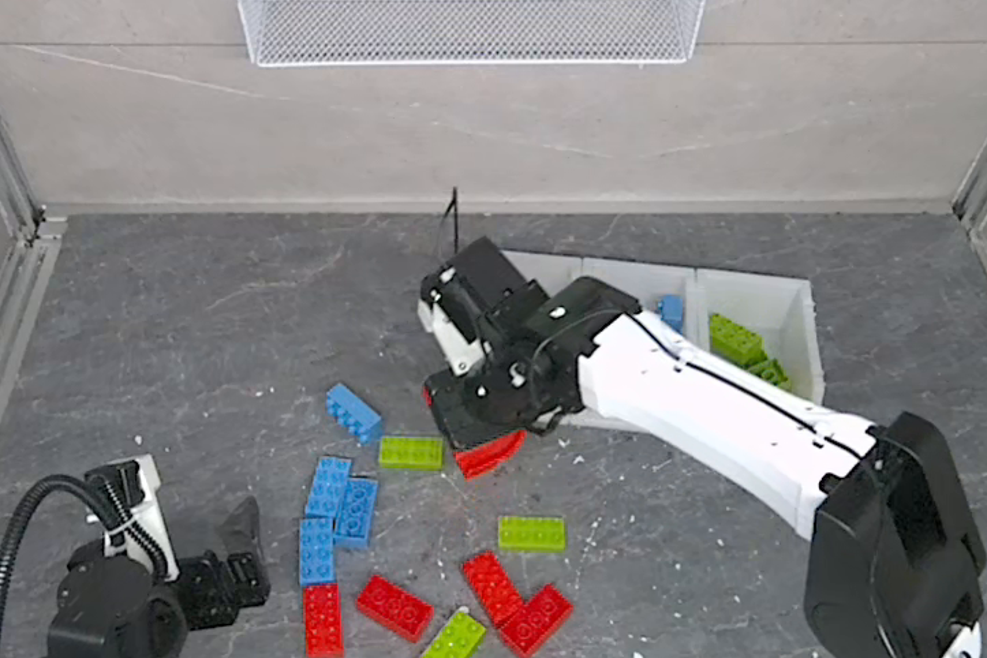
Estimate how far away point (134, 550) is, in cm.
68.4
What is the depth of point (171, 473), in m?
1.001
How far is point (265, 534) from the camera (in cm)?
95.0
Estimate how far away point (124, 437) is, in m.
1.029
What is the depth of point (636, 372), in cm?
61.9
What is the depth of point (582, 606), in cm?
91.5
